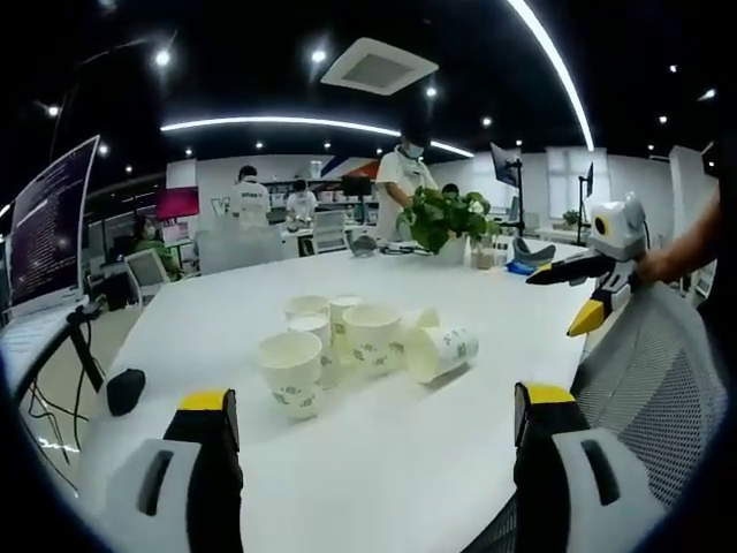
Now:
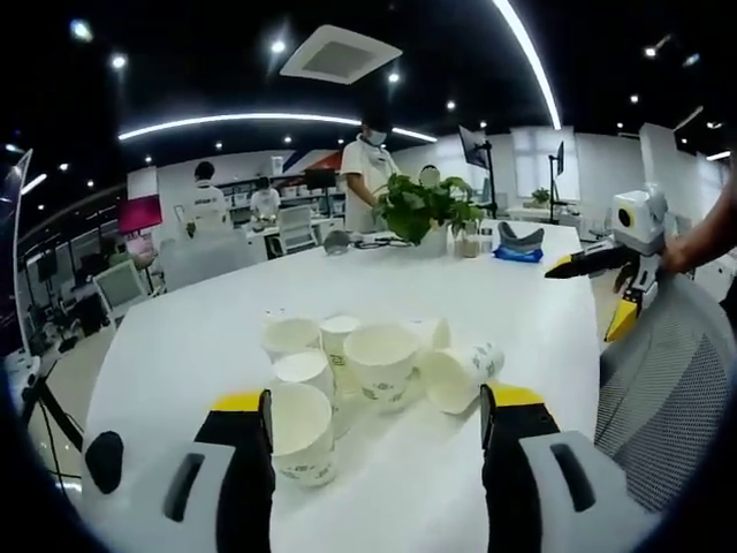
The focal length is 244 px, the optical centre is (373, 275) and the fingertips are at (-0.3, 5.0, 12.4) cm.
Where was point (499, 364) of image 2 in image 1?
[471, 347]
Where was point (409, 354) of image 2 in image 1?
[391, 321]
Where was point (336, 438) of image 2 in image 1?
[327, 385]
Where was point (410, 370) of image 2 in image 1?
[393, 340]
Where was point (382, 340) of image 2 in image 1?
[374, 312]
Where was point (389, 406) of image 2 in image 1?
[374, 369]
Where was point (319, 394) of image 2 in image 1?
[314, 337]
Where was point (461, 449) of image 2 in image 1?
[425, 412]
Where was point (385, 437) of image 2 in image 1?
[366, 392]
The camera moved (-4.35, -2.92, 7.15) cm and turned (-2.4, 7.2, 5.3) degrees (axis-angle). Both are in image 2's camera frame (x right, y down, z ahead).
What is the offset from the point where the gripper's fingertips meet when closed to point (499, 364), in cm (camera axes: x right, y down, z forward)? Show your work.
Same point in image 1: (471, 347)
Lens distortion: too large to triangulate
Depth by eye ≈ 24.0 cm
Right of the camera ≈ 14.4 cm
Down from the camera ≈ 10.3 cm
From the fingertips = (right, down, depth) - fingertips = (14.4, 10.3, 24.0) - (-0.3, 5.0, 12.4) = (14.7, 5.3, 11.6) cm
Would closing now pinch that exact spot? no
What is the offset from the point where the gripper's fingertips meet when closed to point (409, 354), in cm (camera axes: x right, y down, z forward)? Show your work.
Same point in image 1: (391, 321)
Lens distortion: small
With the camera's turn undone = (391, 321) rotated by (2.4, -7.2, -5.3) degrees = (364, 310)
Shift in x = 364 - 409 = -45 px
Pixels from centre = 364 - 373 = -9 px
Depth = (focal length · move right - pixels from centre · move ahead) / shift = (244 · (-4.35) - (-9) · 7.15) / (-45) = (-1061.4 - (-64.35)) / (-45) = -997.05 / (-45) = 22.2 cm
Right of the camera ≈ 3.4 cm
Down from the camera ≈ 7.5 cm
From the fingertips = (right, down, depth) - fingertips = (3.4, 7.5, 22.2) - (-0.3, 5.0, 12.4) = (3.7, 2.5, 9.8) cm
Would closing now pinch that exact spot? no
